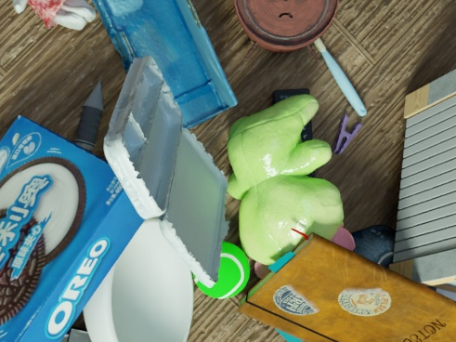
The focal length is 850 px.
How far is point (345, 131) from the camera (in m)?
1.037
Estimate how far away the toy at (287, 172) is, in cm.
95.5
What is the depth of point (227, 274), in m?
0.946
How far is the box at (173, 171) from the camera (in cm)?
85.6
